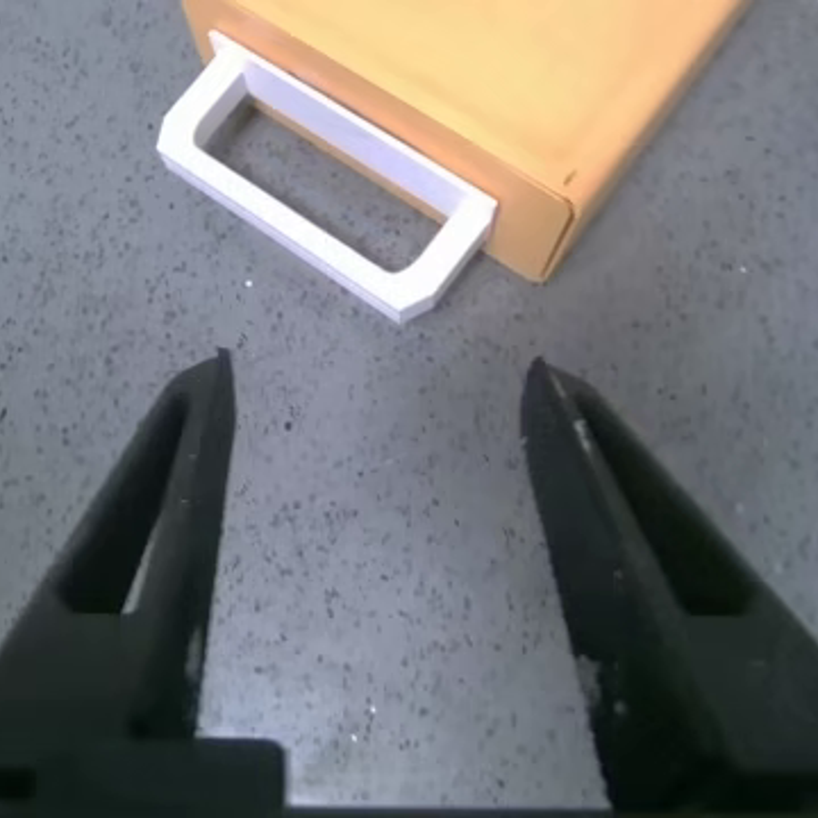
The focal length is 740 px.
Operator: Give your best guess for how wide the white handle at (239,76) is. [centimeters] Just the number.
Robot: 6.0
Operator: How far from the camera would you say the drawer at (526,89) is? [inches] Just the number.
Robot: 10.9
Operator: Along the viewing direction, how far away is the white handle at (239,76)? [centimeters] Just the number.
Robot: 33.0
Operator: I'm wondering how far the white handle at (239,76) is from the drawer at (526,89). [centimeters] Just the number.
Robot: 12.9
